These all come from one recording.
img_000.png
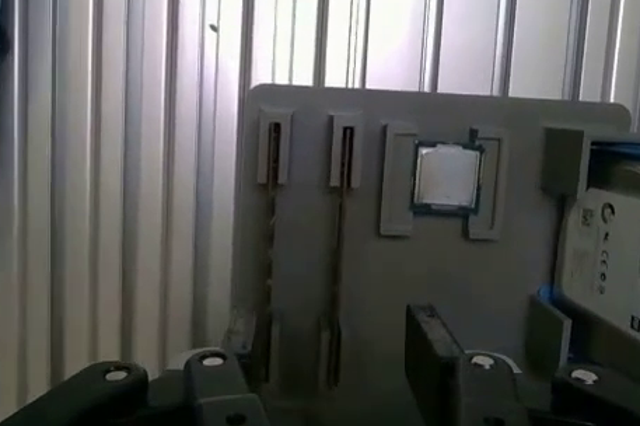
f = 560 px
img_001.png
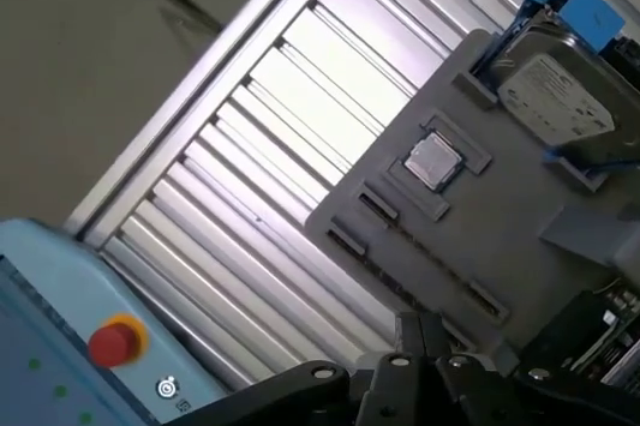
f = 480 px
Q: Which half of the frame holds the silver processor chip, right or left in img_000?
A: Right
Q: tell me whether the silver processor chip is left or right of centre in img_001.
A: Right
